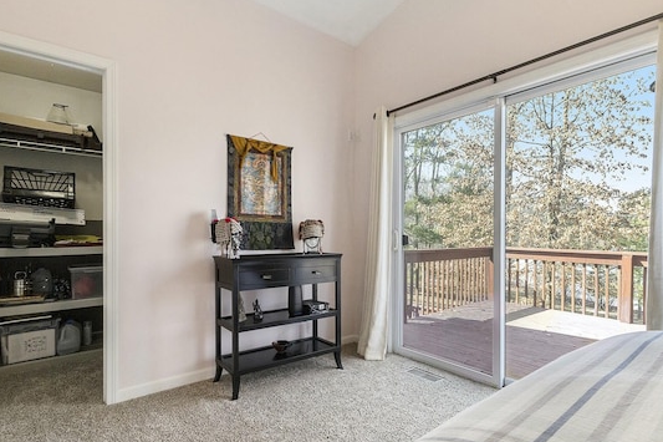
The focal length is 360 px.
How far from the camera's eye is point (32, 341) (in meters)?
2.79

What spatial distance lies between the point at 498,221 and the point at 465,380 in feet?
3.89

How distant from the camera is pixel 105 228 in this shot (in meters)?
2.23

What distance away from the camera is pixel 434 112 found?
298cm

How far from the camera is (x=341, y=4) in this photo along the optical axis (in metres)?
3.18

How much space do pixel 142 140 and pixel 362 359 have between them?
7.92 feet

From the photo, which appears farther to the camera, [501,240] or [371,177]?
[371,177]

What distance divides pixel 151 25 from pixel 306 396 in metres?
2.69

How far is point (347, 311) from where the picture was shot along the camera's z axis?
3.56 m

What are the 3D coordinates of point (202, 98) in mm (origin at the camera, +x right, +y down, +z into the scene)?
(-955, -891, 2675)

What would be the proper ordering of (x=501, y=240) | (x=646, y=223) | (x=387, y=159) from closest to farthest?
(x=646, y=223)
(x=501, y=240)
(x=387, y=159)

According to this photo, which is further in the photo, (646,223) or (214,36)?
(214,36)

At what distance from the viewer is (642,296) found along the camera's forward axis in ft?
6.95

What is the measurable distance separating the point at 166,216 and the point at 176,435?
1.37 metres

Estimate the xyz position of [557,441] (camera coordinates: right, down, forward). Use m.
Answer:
(0.31, 0.31, 0.51)

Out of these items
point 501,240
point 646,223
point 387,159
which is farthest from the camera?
point 387,159

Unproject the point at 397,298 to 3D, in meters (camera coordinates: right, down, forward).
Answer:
(0.59, 0.70, 3.29)

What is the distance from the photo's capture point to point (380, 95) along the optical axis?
3438mm

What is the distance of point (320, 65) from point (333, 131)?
60cm

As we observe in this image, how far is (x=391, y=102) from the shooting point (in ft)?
10.9

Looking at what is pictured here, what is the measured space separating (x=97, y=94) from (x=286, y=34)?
2.16 metres

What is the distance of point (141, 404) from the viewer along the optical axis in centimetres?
218
